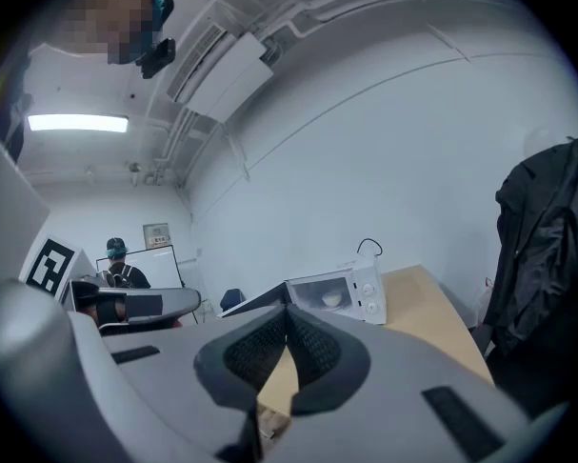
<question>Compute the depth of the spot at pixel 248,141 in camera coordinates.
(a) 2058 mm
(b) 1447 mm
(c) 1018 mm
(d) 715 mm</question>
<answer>b</answer>
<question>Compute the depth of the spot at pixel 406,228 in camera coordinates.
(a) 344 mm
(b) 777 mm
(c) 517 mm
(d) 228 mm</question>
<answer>b</answer>
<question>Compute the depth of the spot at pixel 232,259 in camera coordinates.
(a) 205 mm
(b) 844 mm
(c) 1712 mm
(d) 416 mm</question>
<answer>c</answer>
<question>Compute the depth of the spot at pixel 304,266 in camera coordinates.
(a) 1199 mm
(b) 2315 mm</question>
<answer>a</answer>
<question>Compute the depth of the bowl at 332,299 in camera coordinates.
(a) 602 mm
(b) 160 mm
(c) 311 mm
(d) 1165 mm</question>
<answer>a</answer>
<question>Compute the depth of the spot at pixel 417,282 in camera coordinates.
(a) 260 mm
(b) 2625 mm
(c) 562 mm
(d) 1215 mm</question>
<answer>c</answer>
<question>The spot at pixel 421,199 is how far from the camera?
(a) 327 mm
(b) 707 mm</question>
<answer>b</answer>
